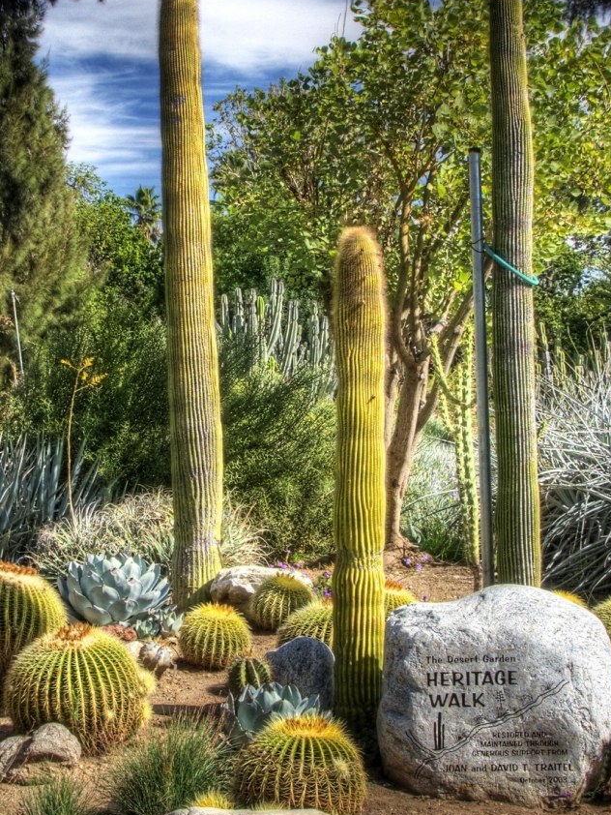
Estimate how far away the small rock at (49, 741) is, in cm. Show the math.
Opposite edges: (23, 750), (81, 750)
Real size: about 25.4 cm
Apparent size = 81 - 23 = 58 px
Focal length: about 1120 px
Distance from the camera = focal length * real size / apparent size = 1120 * 25.4 / 58 = 490.5 cm
